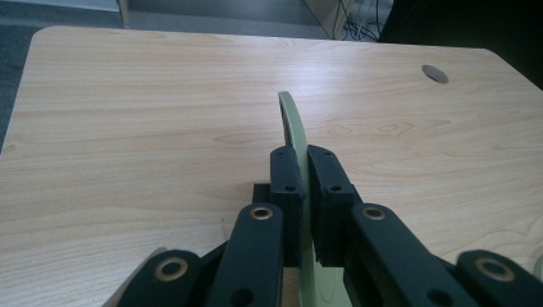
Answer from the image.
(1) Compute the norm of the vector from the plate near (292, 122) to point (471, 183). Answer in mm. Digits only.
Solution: 296
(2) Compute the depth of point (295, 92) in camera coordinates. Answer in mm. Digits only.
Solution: 338
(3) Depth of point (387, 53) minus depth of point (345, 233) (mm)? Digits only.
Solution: 387
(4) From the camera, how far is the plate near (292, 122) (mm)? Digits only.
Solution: 129
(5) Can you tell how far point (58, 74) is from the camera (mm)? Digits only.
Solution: 264
